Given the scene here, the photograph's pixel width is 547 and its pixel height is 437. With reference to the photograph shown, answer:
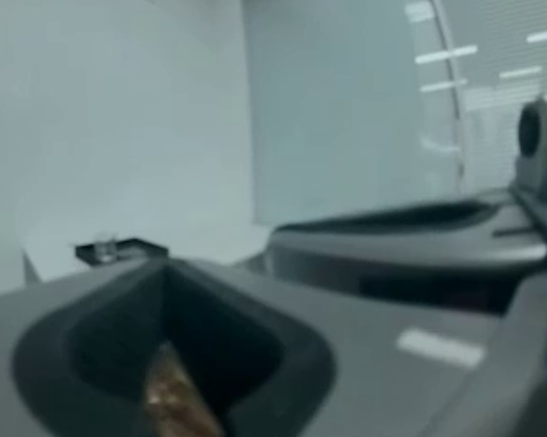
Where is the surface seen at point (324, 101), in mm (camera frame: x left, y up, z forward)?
(-285, 559, 1316)

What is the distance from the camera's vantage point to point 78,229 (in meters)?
0.974

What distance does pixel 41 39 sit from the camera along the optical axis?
0.623m

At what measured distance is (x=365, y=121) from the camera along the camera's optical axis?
1.253m

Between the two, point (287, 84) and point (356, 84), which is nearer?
point (356, 84)

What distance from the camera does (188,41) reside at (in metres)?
1.329

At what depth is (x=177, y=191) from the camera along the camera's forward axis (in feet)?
4.711

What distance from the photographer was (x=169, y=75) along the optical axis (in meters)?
1.245

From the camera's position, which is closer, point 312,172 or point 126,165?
point 126,165

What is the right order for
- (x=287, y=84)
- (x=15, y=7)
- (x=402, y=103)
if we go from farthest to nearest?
(x=287, y=84) > (x=402, y=103) > (x=15, y=7)

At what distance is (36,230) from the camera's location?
0.811m

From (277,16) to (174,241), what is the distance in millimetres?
1361

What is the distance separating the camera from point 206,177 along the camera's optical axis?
1.613m

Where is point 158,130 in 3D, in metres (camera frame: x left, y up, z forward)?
(0.582, 0.447, 1.250)

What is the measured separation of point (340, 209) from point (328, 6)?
3.397 ft

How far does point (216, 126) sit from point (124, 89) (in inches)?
26.81

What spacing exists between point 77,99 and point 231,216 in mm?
1111

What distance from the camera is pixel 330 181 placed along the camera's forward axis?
138.8 cm

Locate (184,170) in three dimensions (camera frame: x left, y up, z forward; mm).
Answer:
(488, 258, 1456)

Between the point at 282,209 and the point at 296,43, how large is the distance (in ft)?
2.984

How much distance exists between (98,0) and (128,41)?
0.877ft

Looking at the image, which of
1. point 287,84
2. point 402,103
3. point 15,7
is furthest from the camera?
point 287,84

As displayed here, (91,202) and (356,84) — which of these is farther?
(356,84)
